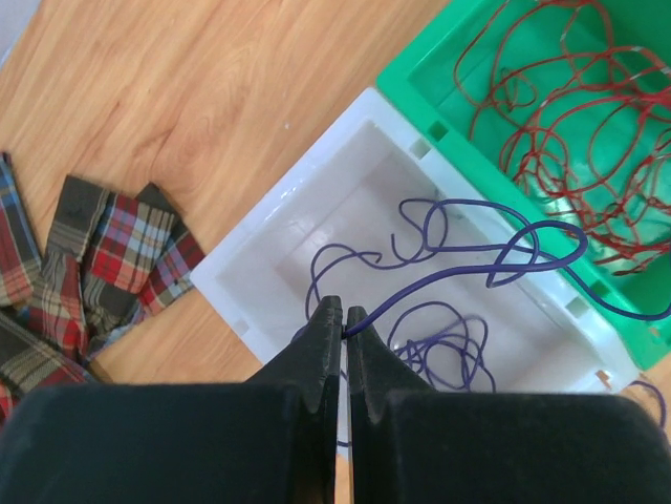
**From the camera's point of view, is the surface at x=553, y=108 more than 0.54 metres away?**
no

**hey which is further back, the surface at x=538, y=78 or the surface at x=280, y=43**
surface at x=280, y=43

**If I'm looking through this camera, how far away is the surface at x=505, y=64? I need it in m.**
0.247

